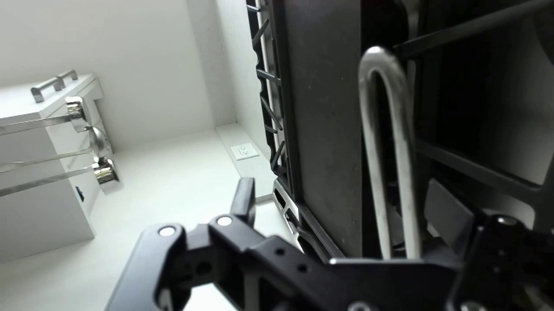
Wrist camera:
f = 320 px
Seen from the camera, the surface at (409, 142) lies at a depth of 11.4 centimetres.
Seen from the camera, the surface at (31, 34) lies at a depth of 112.2 centimetres.
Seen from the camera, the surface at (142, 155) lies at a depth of 126.7 centimetres.
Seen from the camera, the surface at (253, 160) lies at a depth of 106.0 centimetres.
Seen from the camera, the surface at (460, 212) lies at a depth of 13.0 centimetres.
